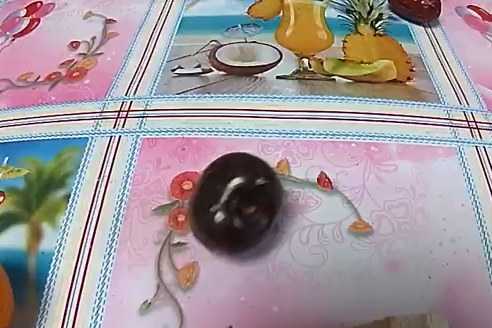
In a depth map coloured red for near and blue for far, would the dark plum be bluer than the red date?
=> no
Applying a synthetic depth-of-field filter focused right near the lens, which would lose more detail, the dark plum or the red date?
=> the red date
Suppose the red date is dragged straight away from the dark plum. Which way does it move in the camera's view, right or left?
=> right
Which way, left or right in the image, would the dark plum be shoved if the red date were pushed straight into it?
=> left
